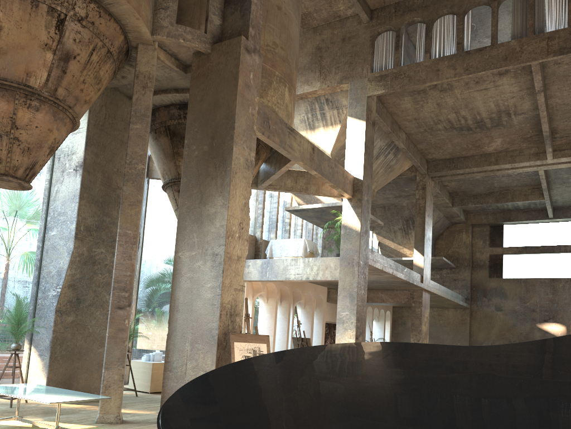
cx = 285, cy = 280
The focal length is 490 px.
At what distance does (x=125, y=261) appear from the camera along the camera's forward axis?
7994 millimetres

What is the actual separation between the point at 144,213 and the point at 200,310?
269 inches

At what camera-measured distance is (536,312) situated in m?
26.5

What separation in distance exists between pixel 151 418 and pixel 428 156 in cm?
1638

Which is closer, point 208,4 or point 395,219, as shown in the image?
point 208,4

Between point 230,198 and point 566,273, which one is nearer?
point 230,198

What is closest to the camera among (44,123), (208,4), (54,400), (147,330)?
(54,400)

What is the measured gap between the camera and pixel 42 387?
23.7 feet

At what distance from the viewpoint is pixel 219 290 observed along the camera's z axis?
7738mm

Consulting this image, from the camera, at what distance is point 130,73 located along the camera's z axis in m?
9.40

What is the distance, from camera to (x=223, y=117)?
818 cm

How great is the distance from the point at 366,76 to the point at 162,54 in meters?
7.83

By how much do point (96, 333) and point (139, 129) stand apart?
4.42 m

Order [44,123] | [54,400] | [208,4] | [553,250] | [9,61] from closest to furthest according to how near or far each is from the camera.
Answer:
[54,400]
[9,61]
[44,123]
[208,4]
[553,250]

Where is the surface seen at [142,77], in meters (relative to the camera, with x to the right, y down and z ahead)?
(-2.43, -3.46, 8.34)

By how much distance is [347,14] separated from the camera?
15.2 metres

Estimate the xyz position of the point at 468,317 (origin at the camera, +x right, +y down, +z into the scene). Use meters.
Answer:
(10.45, 2.09, 27.96)

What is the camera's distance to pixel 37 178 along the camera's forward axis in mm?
44110

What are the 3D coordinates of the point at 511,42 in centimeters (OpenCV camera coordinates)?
(582, -615, 1265)

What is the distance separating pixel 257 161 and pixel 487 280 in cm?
2056

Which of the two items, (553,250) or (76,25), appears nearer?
(76,25)

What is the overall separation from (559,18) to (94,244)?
41.3 feet

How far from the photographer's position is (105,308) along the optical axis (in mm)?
10415
